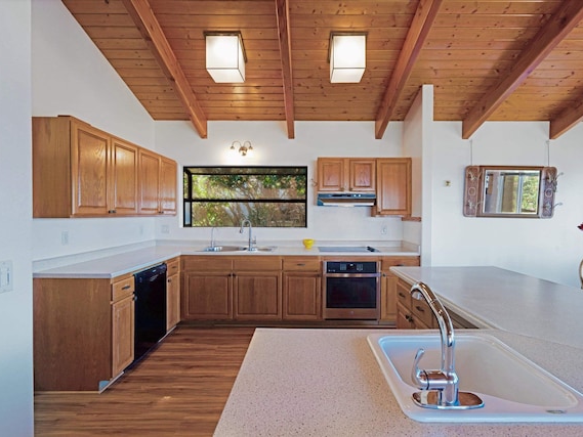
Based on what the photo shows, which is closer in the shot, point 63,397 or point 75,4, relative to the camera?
point 63,397

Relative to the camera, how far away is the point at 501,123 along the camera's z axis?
4.13 meters

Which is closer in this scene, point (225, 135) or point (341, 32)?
point (341, 32)

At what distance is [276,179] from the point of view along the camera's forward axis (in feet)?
14.7

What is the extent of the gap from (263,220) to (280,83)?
1761 millimetres

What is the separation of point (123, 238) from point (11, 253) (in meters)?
2.30

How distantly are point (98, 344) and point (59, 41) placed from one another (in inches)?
98.8

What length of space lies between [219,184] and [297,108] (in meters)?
1.47

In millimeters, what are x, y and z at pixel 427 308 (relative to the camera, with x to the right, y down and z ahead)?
(809, 534, 1867)

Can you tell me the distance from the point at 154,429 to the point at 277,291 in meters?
1.86

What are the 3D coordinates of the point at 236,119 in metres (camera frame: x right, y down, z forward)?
(-0.73, -1.33, 4.34)

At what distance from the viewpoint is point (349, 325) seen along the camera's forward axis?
3.76 metres

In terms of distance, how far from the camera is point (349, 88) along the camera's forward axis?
12.2ft

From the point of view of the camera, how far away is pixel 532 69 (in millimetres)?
2965

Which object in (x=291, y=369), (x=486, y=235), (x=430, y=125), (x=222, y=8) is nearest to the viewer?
(x=291, y=369)

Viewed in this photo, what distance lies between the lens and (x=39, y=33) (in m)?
2.59

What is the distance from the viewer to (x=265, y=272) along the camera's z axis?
3.70 m

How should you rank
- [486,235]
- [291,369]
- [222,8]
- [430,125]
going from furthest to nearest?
[486,235]
[430,125]
[222,8]
[291,369]

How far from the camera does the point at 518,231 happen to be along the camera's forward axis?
4135 mm

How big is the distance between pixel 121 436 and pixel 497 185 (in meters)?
4.61

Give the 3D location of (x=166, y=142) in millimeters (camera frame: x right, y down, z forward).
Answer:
(-1682, -1026, 4419)

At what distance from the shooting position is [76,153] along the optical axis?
236cm

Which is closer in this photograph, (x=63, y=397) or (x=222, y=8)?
(x=63, y=397)
